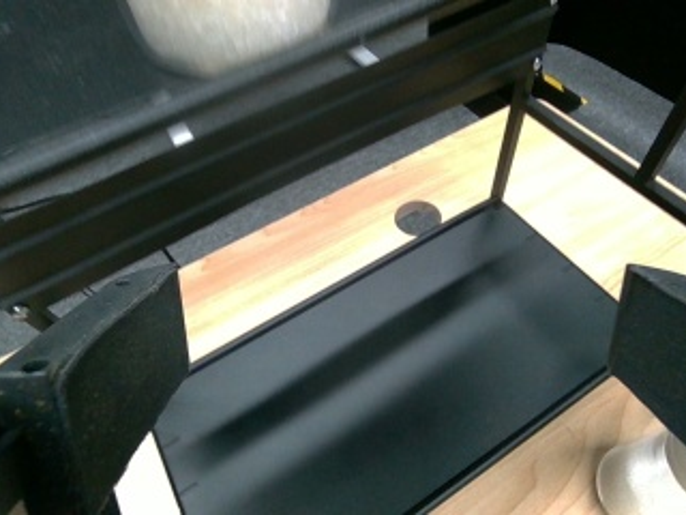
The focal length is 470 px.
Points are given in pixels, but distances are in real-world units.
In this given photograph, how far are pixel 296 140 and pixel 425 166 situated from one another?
0.968 feet

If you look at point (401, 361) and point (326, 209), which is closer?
point (401, 361)

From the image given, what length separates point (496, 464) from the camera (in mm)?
326

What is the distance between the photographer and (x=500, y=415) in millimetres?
345

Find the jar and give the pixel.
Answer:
[217, 26]

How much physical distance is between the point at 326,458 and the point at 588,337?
0.754 feet

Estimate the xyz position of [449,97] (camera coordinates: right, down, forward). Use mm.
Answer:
(66, -99, 287)

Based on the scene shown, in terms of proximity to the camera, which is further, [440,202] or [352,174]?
[352,174]

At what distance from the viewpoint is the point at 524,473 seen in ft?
1.06

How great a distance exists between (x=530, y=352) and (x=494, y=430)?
0.07 metres

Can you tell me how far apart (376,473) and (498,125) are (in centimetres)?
41.7

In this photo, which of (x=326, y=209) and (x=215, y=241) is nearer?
(x=326, y=209)

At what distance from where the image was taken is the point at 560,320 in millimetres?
387

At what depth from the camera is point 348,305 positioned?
414 millimetres

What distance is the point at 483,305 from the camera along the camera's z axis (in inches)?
15.82

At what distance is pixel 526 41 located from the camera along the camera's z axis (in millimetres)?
289

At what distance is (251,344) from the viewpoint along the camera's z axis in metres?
0.40

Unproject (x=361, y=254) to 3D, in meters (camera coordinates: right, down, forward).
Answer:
(0.018, -0.003, 0.457)
